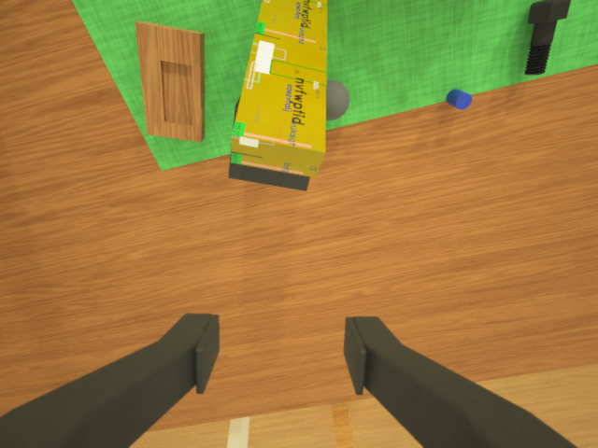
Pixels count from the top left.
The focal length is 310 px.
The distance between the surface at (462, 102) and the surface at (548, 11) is 10 cm.
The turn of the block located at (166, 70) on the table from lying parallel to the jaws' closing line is 83 deg.
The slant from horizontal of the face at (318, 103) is 64 deg.
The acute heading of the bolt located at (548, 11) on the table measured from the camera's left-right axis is 79 deg.
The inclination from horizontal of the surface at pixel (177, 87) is 0 deg.
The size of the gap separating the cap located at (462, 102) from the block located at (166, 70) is 29 cm.
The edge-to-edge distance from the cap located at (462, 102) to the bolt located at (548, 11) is 6 cm.
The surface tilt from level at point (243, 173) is 0 deg.
